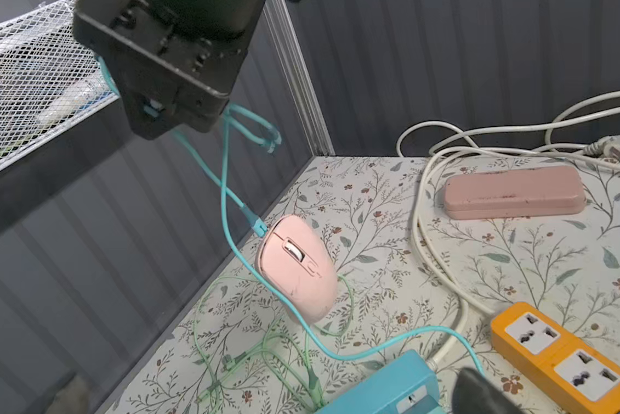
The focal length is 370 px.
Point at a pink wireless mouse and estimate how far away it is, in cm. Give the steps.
Pixel: (294, 262)
Endpoints: (268, 232), (334, 301)
Size in the image = √((334 - 268)² + (301 - 232)²) = 95 px
True size ≈ 7.7 cm
Distance from the camera = focal length · true size / size in the image = 370 · 7.7 / 95 = 30.0 cm
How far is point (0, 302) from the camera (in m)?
0.467
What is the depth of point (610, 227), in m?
0.447
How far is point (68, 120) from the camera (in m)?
0.393
